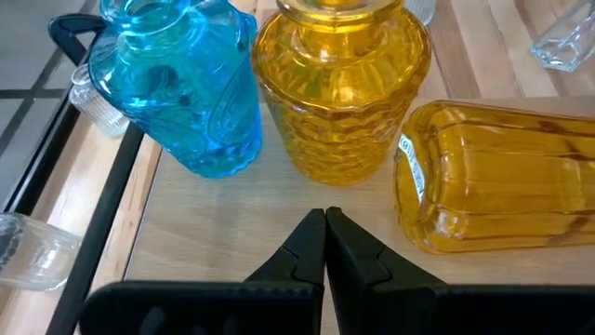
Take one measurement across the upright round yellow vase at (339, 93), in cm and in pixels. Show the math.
Actual span ≈ 6.4 cm
Opposite edges: (262, 93), (416, 93)
Span in pixels = 416 − 262 = 154 px
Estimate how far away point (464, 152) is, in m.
0.11
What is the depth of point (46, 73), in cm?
180.9
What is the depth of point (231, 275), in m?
0.15
